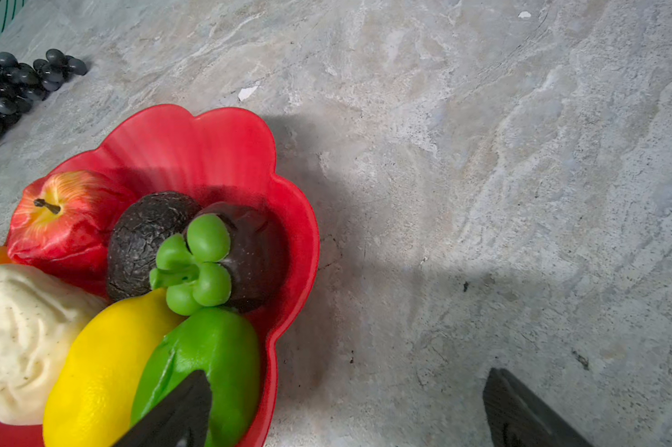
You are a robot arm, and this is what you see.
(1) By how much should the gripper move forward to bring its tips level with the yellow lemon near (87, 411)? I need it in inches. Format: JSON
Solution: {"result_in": 0.9}
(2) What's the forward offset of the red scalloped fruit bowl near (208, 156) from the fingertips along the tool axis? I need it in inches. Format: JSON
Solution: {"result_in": 6.3}
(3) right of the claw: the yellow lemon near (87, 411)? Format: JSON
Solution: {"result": false}
